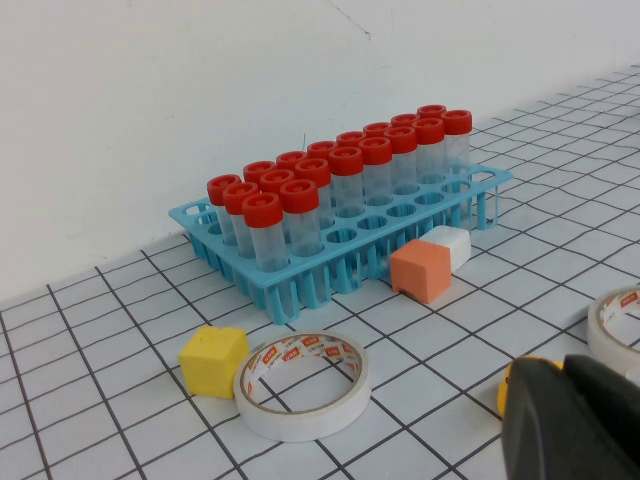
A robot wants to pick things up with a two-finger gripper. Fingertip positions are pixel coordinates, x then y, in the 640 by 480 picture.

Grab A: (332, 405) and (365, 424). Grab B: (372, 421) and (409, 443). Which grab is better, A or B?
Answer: A

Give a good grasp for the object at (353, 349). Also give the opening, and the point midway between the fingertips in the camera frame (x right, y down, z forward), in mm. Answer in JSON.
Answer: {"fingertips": [[235, 430], [266, 397]], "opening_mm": 33, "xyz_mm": [-47, 109, 400]}

